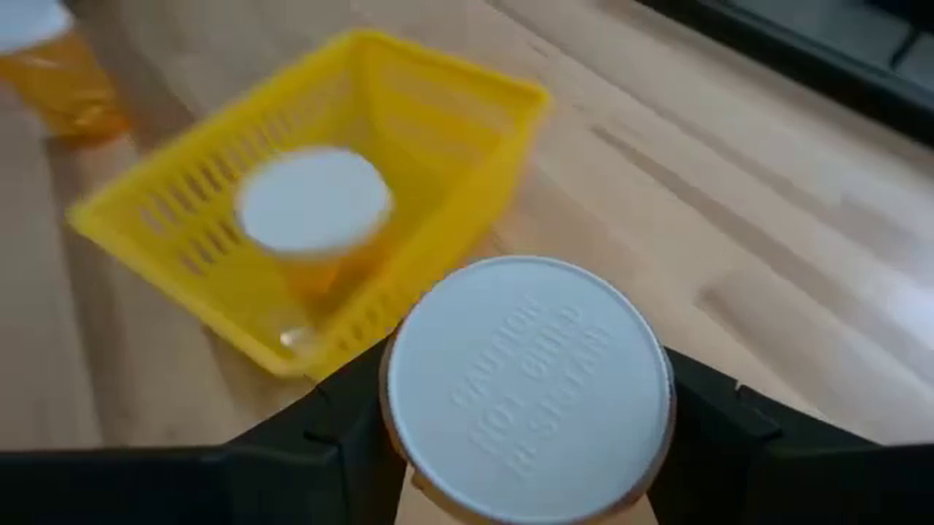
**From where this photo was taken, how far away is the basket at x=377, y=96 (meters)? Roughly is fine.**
That's 0.25 m.

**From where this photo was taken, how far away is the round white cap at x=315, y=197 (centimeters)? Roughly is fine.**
I'd say 15 cm.

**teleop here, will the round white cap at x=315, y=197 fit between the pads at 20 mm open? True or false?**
false

